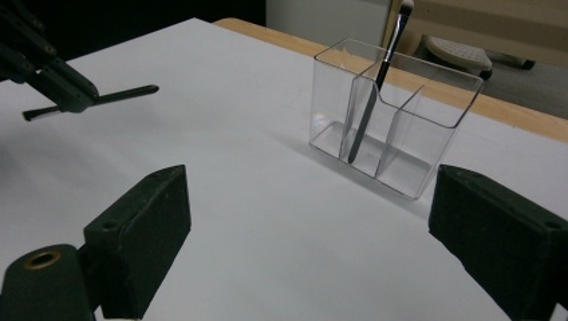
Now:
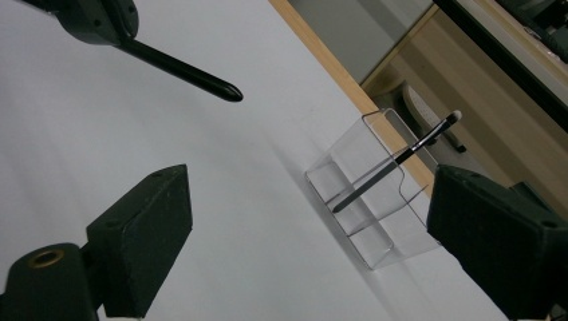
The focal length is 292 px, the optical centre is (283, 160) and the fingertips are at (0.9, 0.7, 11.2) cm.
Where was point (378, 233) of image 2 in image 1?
[407, 162]
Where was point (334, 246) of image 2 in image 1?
[363, 193]
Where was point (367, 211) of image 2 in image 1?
[378, 143]
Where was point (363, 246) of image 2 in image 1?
[396, 181]
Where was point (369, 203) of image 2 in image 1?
[374, 135]
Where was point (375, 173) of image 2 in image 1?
[365, 104]
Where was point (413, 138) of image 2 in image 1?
[383, 50]
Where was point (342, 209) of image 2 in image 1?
[356, 155]
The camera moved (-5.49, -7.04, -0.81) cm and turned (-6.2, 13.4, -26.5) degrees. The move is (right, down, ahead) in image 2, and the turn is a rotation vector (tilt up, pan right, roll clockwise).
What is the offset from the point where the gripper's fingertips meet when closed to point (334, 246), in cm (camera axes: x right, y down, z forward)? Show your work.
In image 1: (363, 193)
Lens distortion: small
Corrected for the turn = (363, 193) rotated by (6.2, -13.4, 26.5) degrees = (280, 177)
Disparity in y = 177 − 246 = -69 px
Pixels from centre = 177 − 160 = 17 px
Depth = (focal length × move down − pixels from centre × move ahead) / disparity = (292 × (-7.04) − 17 × (-0.81)) / (-69) = (-2055.68 − (-13.77)) / (-69) = -2041.91 / (-69) = 29.6 cm
Right of the camera ≈ 5.2 cm
Down from the camera ≈ 8.9 cm
Offset = (right, down, depth) − fingertips = (5.2, 8.9, 29.6) − (0.9, 0.7, 11.2) = (4.3, 8.2, 18.4) cm
Between the fingers? no
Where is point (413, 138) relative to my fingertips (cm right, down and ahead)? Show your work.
In image 1: (383, 50)
Lens distortion: small
Corrected for the turn = (383, 50) rotated by (6.2, -13.4, 26.5) degrees = (359, 63)
Disparity in y = 63 − 138 = -75 px
Pixels from centre = 63 − 160 = -97 px
Depth = (focal length × move down − pixels from centre × move ahead) / disparity = (292 × (-7.04) − (-97) × (-0.81)) / (-75) = (-2055.68 − 78.57) / (-75) = -2134.25 / (-75) = 28.5 cm
Right of the camera = (x − centre x) × depth / focal length = (413 − 283) × 28.5 / 292 = 12.7 cm
Down from the camera = (y − centre y) × depth / focal length = (138 − 160) × 28.5 / 292 = -2.1 cm
Offset = (right, down, depth) − fingertips = (12.7, -2.1, 28.5) − (0.9, 0.7, 11.2) = (11.8, -2.8, 17.3) cm
Between the fingers? no
